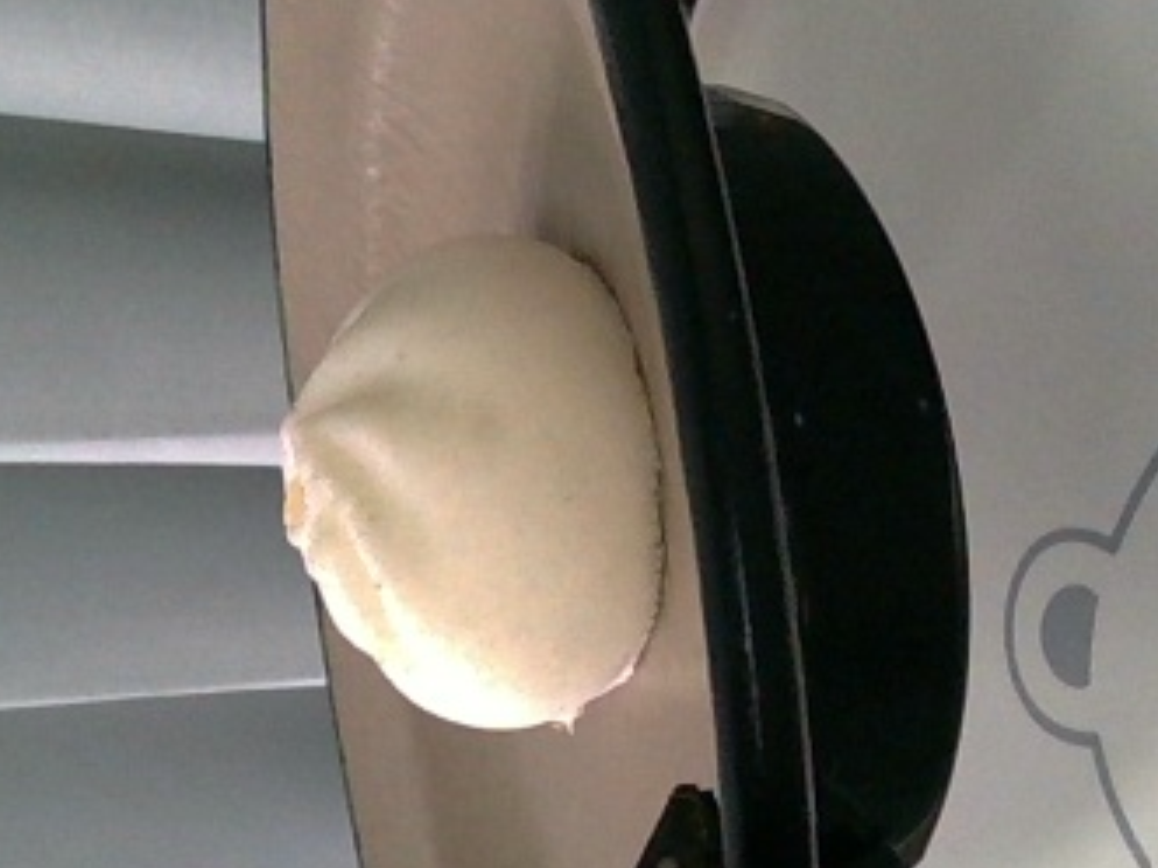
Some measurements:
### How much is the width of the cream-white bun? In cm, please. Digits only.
4.1

